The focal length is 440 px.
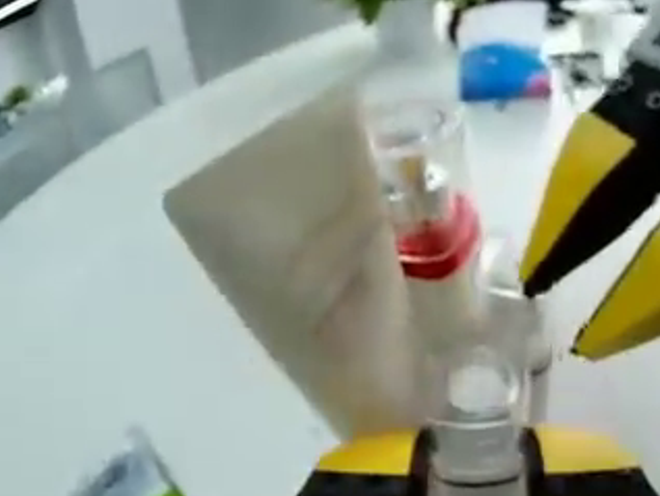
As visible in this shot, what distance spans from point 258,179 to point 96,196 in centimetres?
71.2

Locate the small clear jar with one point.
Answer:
(480, 416)

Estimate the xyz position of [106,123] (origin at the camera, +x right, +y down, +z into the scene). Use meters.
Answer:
(-0.996, -0.502, 1.675)

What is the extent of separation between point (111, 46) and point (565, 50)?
243.4 centimetres

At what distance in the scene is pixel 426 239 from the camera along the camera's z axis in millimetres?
139

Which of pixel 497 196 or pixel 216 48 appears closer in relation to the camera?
pixel 497 196

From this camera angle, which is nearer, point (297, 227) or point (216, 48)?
point (297, 227)

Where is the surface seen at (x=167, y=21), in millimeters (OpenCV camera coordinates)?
(-1134, -1372, 2418)

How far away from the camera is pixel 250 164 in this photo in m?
0.08

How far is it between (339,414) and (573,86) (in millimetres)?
585

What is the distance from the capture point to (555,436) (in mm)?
91

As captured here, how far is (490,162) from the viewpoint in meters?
0.42

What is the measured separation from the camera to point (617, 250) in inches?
10.92

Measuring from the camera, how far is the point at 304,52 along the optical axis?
115.2 centimetres

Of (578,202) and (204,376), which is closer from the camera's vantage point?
(578,202)

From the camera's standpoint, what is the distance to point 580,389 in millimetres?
206

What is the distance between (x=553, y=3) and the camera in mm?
949

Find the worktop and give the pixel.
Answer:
(48,333)
